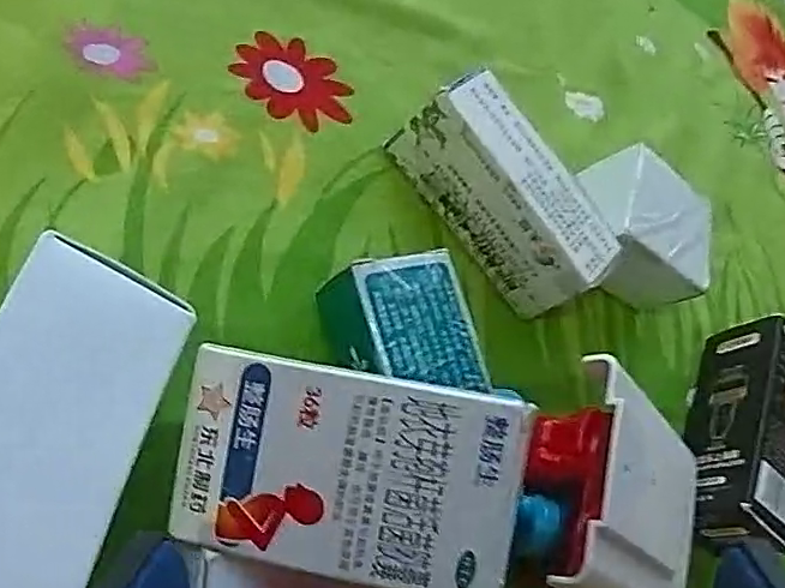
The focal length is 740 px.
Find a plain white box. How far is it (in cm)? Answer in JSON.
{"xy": [29, 445], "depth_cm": 11.5}
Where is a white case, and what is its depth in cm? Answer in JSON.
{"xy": [635, 493], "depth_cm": 18.7}
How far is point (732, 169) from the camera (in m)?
0.34
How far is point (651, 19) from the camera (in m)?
0.34
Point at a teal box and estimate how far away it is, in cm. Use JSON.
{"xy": [407, 319], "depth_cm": 18.6}
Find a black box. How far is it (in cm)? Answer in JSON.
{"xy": [755, 445], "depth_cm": 23.5}
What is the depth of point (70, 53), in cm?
17.7
